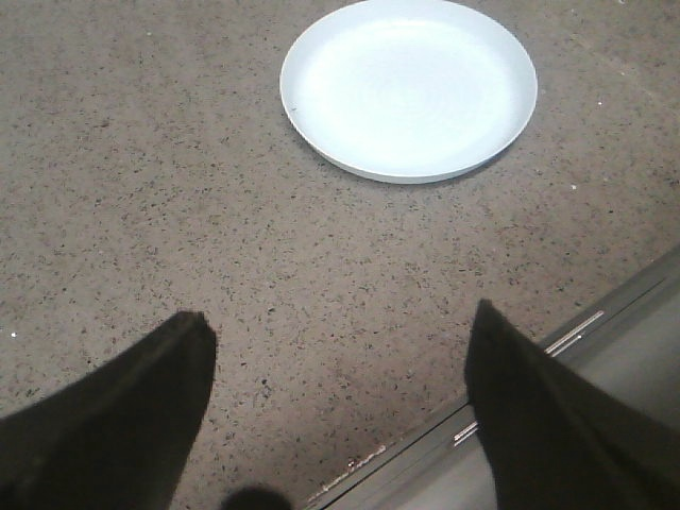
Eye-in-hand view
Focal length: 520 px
real distance point (613, 141) to point (649, 32) (inches) ... 5
proximity winner point (305, 17) vs point (448, 222) ... point (448, 222)
point (649, 32) depth (inches) ... 16
camera-to-point (338, 248) distance (inches) ... 13
measured depth of point (613, 141) (inches) ... 14
point (582, 389) distance from viewpoint (inches) ... 3
point (204, 53) camera distance (inches) ... 17
